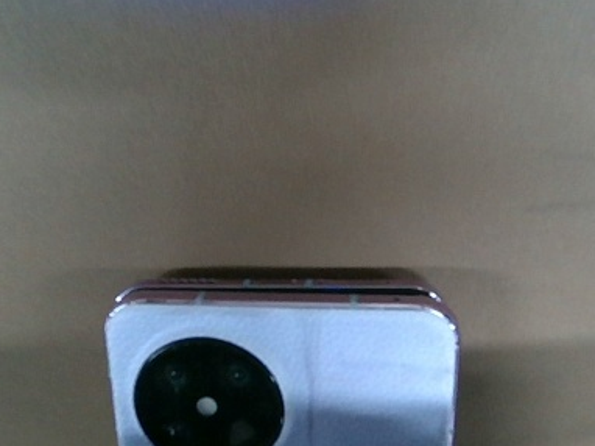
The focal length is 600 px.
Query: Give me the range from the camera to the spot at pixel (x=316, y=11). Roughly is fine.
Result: Roughly 11 centimetres.
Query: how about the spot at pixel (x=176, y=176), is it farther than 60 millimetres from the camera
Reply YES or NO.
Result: YES
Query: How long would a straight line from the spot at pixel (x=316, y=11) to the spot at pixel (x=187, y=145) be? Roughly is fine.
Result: It comes to 4 centimetres.
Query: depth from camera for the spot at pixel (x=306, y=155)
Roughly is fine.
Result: About 12 centimetres from the camera.
